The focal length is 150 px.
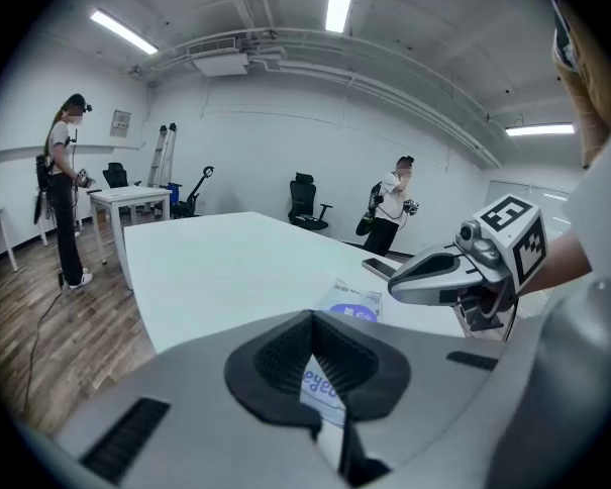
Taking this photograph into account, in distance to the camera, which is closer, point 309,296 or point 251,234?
point 309,296

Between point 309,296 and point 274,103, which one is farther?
point 274,103

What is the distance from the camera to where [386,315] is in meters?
0.24

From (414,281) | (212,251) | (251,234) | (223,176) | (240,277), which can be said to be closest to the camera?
(414,281)

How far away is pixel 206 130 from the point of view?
2.25 meters

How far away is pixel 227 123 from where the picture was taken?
7.311ft

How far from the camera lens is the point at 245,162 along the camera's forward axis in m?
2.50

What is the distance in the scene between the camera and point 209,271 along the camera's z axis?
0.895 ft

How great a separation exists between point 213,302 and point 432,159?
4019 millimetres

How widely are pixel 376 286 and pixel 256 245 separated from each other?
33.9 cm

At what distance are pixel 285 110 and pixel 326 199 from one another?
1.81 metres

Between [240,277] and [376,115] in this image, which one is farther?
[376,115]

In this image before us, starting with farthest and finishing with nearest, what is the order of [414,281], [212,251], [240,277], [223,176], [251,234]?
[223,176], [251,234], [212,251], [240,277], [414,281]

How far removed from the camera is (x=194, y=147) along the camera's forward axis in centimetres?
234.7

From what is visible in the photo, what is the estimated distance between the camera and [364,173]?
2.54 meters

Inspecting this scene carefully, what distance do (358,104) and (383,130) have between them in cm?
68.1

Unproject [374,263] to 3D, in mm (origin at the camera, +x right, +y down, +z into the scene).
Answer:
(204, 57, 429)

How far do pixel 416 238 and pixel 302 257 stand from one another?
3586mm

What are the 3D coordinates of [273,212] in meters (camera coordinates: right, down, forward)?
(-0.616, -0.603, 2.832)

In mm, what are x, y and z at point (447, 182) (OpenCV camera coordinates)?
(3214, -1390, 2515)

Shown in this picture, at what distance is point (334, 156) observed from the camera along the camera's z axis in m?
2.46

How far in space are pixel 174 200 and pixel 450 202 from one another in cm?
538.3

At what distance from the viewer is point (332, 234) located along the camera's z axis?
2978 mm
